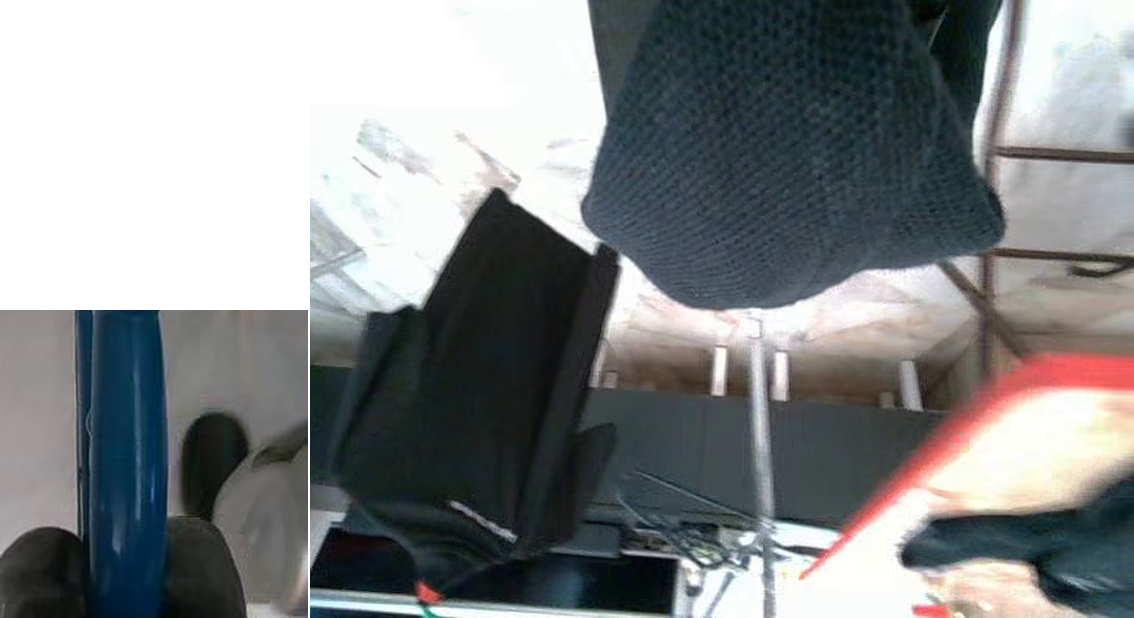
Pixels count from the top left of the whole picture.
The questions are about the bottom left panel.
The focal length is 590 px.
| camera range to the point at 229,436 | 62.9 centimeters |
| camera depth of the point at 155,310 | 7.1 centimeters |
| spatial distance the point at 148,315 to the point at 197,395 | 56.6 centimeters |
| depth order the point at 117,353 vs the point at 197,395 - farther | the point at 197,395 |
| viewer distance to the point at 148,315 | 7.0 centimeters |
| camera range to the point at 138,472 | 6.8 centimeters |
